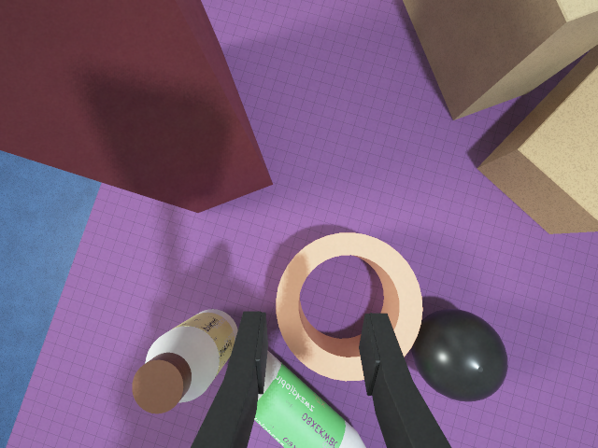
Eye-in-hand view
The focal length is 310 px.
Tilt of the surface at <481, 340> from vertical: 55 deg
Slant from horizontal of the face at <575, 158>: 0 deg
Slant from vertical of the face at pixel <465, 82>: 0 deg
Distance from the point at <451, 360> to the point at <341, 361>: 8 cm
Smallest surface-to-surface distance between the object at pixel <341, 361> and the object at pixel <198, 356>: 4 cm
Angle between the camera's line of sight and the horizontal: 85 deg
